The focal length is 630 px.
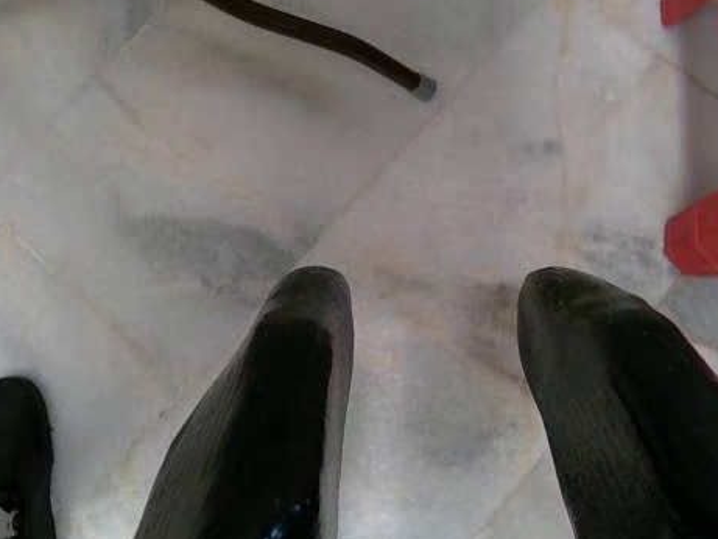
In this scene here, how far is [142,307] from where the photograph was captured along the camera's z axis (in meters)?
0.663

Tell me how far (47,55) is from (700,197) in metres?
0.762

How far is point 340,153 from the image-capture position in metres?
0.697

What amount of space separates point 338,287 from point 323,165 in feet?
2.044

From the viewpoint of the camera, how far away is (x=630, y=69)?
2.377 ft

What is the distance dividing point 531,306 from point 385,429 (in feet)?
1.907

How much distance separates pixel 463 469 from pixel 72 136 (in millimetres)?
558

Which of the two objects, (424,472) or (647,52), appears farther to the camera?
(647,52)

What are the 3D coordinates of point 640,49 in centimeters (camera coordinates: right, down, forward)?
(33.0, -25.8, 72.9)

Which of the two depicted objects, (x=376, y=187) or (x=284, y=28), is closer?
(x=284, y=28)

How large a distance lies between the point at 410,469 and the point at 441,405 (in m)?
0.072

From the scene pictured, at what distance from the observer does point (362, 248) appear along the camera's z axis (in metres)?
0.681

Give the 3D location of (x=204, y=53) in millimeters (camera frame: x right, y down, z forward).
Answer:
(-178, -249, 710)

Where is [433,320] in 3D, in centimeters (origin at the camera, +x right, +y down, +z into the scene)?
(7.9, 5.4, 67.2)

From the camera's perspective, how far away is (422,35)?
0.723 m

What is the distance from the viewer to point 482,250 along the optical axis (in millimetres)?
685

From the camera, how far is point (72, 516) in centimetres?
63.0

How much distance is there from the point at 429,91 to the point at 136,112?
1.090 ft

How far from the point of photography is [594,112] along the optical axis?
28.10 inches

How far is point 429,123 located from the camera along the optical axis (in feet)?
2.315
